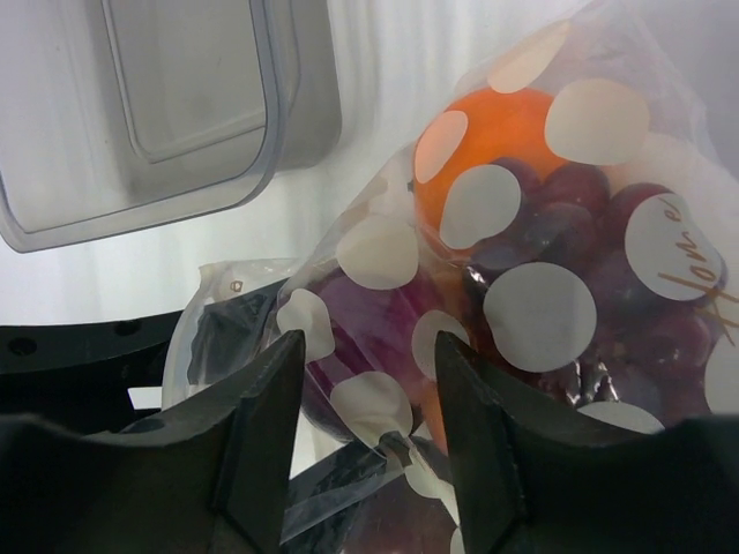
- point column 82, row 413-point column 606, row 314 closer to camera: point column 606, row 314
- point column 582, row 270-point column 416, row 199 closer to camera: point column 582, row 270
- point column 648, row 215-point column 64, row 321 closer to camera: point column 648, row 215
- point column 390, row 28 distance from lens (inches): 10
